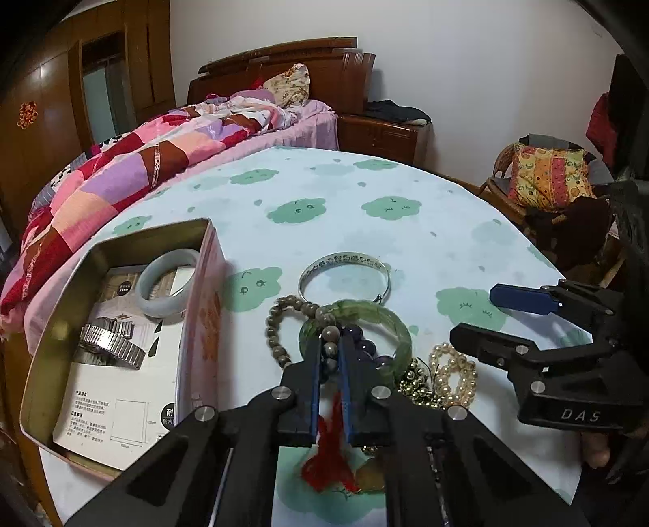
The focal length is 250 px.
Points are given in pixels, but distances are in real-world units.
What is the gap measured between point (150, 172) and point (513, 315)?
100.2 centimetres

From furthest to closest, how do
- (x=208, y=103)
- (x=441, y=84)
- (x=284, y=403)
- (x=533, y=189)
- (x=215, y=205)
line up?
1. (x=208, y=103)
2. (x=441, y=84)
3. (x=533, y=189)
4. (x=215, y=205)
5. (x=284, y=403)

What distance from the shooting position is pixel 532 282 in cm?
18.2

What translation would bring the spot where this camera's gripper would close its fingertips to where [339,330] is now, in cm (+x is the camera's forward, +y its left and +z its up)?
(1.3, -0.7, 0.5)

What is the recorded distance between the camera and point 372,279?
199 mm

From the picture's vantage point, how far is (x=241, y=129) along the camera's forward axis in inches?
38.96

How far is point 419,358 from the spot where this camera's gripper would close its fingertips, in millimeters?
64

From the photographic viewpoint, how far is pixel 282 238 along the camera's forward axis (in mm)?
237

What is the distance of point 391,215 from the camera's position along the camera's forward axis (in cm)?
26.0

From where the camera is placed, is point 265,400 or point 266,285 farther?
point 266,285

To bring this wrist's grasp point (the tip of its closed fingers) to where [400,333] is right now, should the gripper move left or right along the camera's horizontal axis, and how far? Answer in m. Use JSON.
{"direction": "right", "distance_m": 0.044}

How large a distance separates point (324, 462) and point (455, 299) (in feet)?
0.501

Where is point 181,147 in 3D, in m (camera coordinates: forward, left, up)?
(0.767, 0.579, 0.526)

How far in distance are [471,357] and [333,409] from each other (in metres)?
0.099

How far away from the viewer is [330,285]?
196 millimetres

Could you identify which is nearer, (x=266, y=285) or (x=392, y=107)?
(x=266, y=285)

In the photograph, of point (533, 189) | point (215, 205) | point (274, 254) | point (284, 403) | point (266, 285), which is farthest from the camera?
point (533, 189)

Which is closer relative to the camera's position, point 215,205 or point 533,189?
point 215,205

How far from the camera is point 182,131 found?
0.850 metres

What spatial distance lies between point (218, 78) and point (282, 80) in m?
0.958

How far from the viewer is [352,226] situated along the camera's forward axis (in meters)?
0.249

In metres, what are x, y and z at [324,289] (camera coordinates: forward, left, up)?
(0.194, 0.002, -0.008)

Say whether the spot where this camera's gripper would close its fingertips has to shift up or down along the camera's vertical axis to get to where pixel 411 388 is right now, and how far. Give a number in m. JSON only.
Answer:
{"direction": "down", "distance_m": 0.025}

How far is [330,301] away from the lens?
18.5 cm

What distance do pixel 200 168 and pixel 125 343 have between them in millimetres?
885

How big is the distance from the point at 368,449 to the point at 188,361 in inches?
4.11

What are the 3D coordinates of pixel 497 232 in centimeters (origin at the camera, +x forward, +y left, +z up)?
(23.5, -19.6, 5.4)
